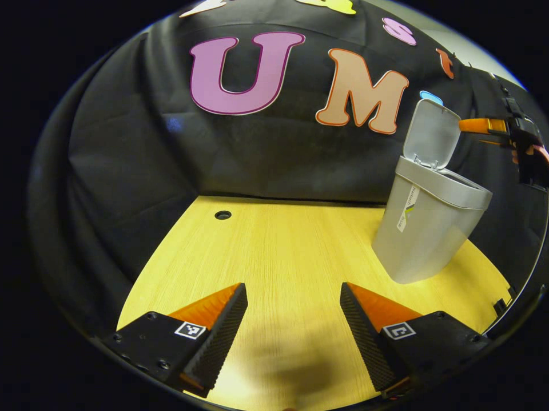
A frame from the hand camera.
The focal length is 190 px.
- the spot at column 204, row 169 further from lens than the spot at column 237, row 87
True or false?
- True.
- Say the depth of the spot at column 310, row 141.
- 49.6 centimetres.
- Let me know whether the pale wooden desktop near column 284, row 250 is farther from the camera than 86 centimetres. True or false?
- False.
